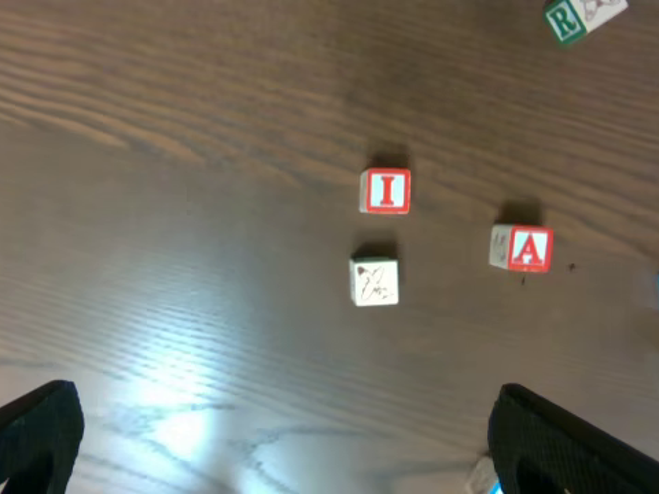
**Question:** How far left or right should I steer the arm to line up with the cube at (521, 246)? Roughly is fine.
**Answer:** 6 inches right

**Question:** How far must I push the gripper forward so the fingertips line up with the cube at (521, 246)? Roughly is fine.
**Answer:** 8 inches

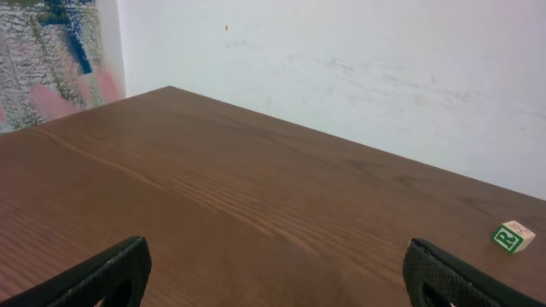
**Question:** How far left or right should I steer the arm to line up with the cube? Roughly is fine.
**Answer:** 13 inches right

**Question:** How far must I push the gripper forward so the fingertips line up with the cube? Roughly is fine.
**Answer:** 8 inches

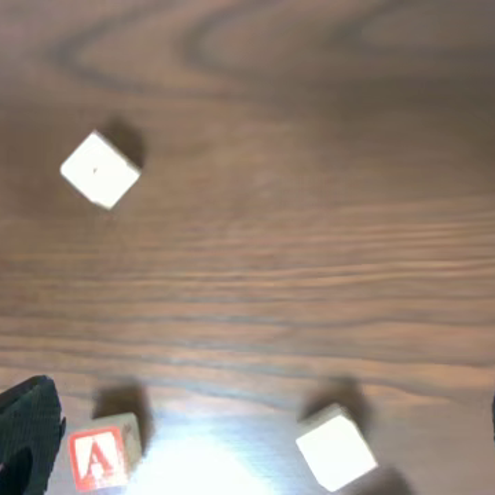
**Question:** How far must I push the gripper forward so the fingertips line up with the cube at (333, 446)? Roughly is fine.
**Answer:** 4 inches

